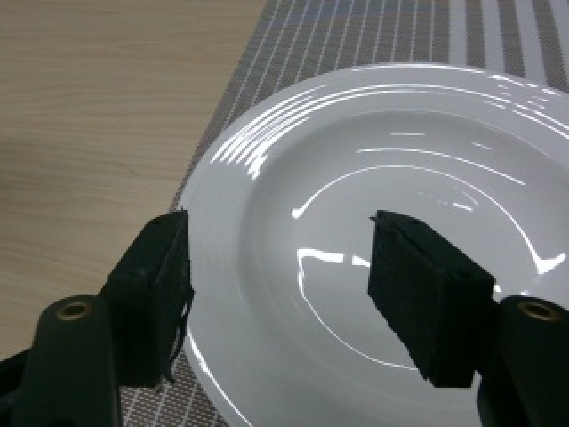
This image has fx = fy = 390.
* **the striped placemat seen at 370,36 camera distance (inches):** 12.0
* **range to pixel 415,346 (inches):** 3.1
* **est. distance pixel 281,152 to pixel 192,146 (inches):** 3.0
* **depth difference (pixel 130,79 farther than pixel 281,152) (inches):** 3.9
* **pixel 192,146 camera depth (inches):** 10.0
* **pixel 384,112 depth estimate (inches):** 8.6
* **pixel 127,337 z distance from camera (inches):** 2.7
